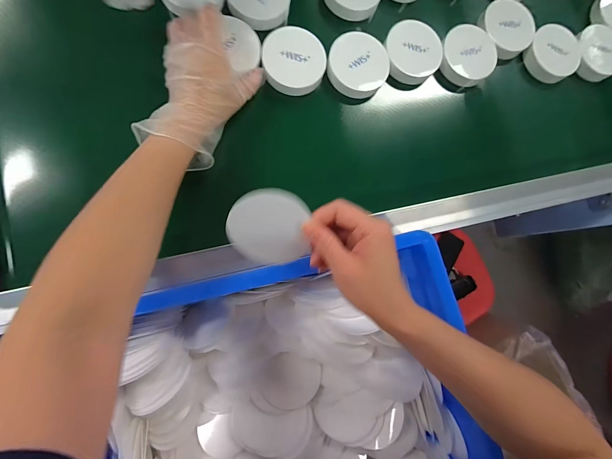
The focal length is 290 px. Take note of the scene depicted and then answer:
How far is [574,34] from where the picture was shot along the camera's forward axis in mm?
430

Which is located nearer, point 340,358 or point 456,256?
point 340,358

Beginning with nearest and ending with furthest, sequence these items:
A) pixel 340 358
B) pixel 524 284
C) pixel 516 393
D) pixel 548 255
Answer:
1. pixel 516 393
2. pixel 340 358
3. pixel 548 255
4. pixel 524 284

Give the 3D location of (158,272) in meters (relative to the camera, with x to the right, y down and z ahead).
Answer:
(-0.173, 0.050, 0.337)

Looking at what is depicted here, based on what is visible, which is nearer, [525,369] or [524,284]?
[525,369]

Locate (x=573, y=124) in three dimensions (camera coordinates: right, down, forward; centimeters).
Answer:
(37.8, -14.9, 40.6)

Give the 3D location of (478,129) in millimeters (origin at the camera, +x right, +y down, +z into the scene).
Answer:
(230, -134, 383)

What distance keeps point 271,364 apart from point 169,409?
4.95 inches

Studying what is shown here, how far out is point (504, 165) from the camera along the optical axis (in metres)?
0.391

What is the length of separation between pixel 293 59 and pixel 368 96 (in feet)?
0.343

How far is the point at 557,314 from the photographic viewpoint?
1.273 metres

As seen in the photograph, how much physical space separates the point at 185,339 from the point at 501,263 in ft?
4.724

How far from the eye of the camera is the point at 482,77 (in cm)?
38.9

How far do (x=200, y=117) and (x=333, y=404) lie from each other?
34.5 centimetres

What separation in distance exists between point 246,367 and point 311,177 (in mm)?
259

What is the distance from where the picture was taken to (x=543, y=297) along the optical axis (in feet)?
4.214

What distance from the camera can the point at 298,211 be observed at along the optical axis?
0.787ft

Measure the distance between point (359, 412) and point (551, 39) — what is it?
1.850ft

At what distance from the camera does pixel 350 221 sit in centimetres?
23.5

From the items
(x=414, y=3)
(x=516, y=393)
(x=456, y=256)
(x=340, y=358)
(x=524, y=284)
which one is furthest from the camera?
(x=524, y=284)

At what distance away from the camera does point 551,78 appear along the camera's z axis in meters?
0.412

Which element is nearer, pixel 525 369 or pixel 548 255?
pixel 525 369

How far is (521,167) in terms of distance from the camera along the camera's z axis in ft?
1.289
